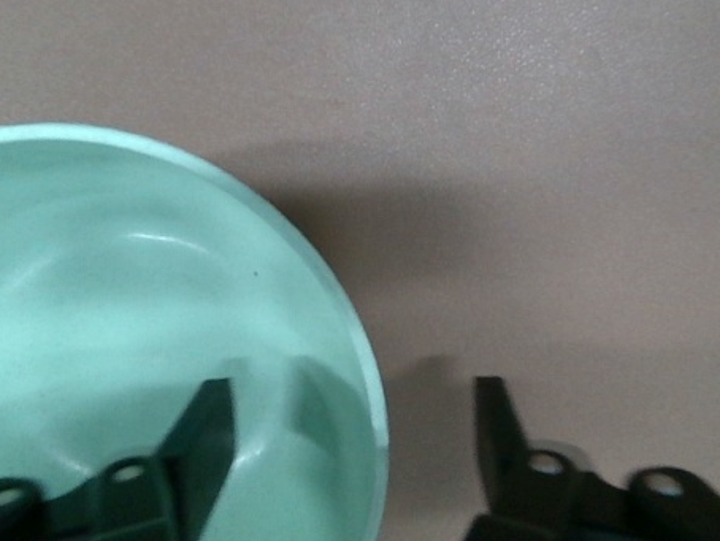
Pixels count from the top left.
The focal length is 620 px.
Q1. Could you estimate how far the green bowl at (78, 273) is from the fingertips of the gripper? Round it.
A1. 9 cm

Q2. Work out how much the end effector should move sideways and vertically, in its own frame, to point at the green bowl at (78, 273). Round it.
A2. left by 8 cm and up by 3 cm

